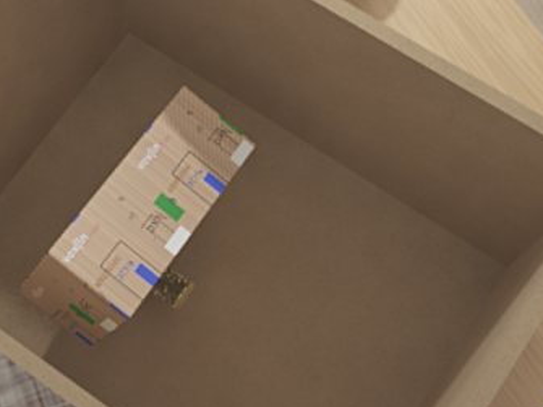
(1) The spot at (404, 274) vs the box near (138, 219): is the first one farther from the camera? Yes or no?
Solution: yes
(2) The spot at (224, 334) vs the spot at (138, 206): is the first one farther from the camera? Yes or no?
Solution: yes
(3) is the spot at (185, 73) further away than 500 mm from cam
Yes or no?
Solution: yes
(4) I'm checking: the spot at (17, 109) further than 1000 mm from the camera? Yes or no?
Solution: no
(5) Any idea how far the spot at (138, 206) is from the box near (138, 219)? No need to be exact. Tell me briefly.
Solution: roughly 9 mm
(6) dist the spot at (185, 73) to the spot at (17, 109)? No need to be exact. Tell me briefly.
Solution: About 165 mm, straight-line.
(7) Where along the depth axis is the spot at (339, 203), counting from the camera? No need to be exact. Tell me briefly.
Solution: Estimated at 799 mm.
